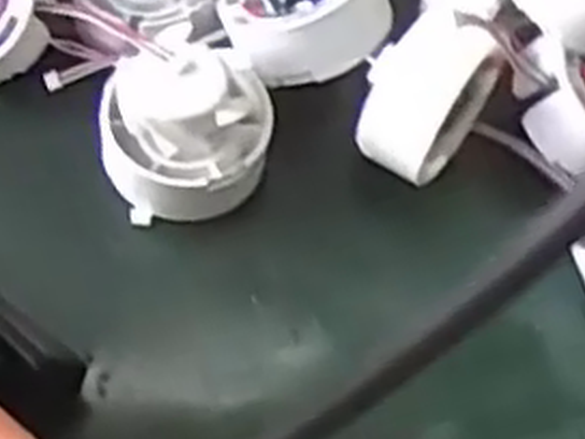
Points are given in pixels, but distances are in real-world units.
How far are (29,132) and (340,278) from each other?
119 mm

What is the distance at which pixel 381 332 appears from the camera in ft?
1.256

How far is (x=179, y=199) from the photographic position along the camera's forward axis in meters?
0.394

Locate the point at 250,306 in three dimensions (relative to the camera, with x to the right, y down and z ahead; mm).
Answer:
(-13, 27, 388)

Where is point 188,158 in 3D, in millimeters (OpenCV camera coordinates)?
(-33, -19, 394)

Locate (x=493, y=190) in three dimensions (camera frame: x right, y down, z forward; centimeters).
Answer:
(6.7, -1.0, 42.1)

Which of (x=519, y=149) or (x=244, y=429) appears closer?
(x=244, y=429)

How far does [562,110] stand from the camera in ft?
1.304

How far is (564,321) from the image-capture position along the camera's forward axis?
0.395m

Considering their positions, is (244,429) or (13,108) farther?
(13,108)

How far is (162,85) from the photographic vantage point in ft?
1.265

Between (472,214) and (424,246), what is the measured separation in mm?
23

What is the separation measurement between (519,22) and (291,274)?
0.367 feet

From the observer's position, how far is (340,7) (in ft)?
1.314

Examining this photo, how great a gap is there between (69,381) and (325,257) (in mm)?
101

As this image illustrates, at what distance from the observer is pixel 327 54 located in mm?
407

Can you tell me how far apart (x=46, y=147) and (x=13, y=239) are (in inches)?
1.46

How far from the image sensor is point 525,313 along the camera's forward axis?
1.293 feet

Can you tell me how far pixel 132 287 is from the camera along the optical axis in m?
0.397

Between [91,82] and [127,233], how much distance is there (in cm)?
5.5
